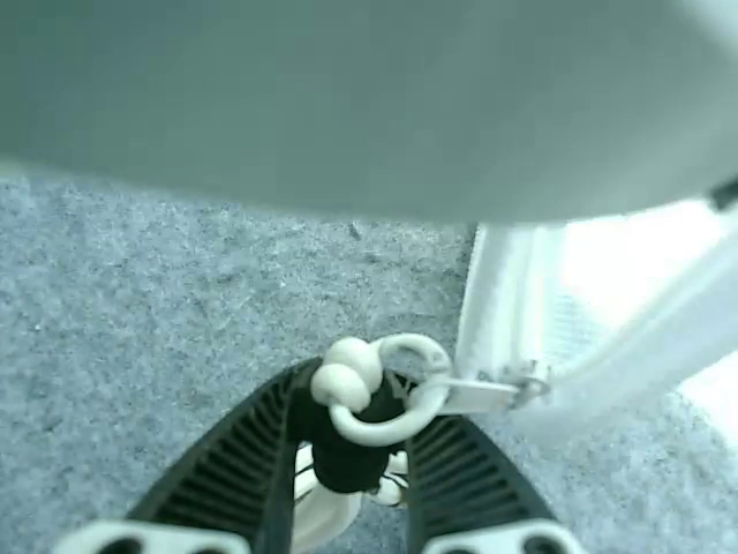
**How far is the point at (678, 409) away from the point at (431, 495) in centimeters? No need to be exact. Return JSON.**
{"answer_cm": 15}

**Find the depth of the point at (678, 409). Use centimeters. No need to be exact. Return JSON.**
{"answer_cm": 19}

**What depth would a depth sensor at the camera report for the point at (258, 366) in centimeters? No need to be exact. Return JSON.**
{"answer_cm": 18}

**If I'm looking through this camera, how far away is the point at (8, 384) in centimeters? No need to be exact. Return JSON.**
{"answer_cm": 17}

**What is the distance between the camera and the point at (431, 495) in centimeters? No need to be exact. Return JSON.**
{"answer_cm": 9}

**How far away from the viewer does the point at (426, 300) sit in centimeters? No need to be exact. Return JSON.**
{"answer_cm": 20}

